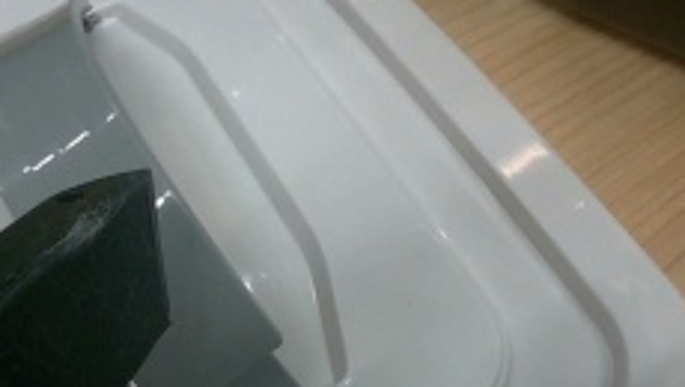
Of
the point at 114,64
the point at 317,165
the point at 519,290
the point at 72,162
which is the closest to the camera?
the point at 72,162

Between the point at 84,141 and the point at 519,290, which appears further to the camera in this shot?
the point at 519,290

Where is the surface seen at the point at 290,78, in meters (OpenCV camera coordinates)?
(-0.014, -0.032, 0.185)

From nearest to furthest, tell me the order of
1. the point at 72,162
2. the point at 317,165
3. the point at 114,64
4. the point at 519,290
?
the point at 72,162 → the point at 519,290 → the point at 317,165 → the point at 114,64

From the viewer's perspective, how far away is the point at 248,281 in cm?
15.4

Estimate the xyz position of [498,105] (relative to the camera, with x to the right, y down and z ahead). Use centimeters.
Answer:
(4.1, -2.3, 16.3)

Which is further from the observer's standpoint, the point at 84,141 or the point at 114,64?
the point at 114,64

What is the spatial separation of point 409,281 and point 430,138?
4.0 cm

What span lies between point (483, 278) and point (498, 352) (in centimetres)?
1.8

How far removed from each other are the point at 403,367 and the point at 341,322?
1.7 cm

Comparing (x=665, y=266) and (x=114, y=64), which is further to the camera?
(x=114, y=64)

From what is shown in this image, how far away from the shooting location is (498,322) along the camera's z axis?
0.144 meters

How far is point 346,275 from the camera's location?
0.502ft

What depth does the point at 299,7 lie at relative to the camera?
197 mm

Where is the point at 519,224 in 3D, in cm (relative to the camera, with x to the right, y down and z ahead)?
(4.3, 0.8, 15.3)

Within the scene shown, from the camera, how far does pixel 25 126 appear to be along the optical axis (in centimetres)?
12.3

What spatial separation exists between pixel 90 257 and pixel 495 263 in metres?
0.101

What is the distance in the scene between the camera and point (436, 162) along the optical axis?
0.548 feet

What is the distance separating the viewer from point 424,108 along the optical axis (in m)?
0.171

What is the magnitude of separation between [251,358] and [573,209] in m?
0.079

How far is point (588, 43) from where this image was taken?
185mm

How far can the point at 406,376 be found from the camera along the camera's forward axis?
14.0 centimetres

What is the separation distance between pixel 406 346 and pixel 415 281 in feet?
0.052
